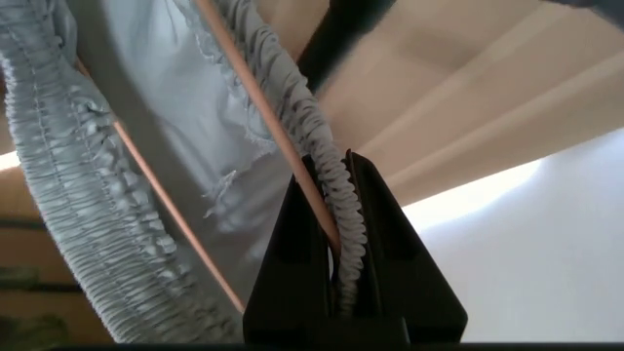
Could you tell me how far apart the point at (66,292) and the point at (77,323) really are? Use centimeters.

around 8.7 centimeters

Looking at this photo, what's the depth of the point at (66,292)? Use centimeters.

around 84.1 centimeters

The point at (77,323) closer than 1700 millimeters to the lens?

yes

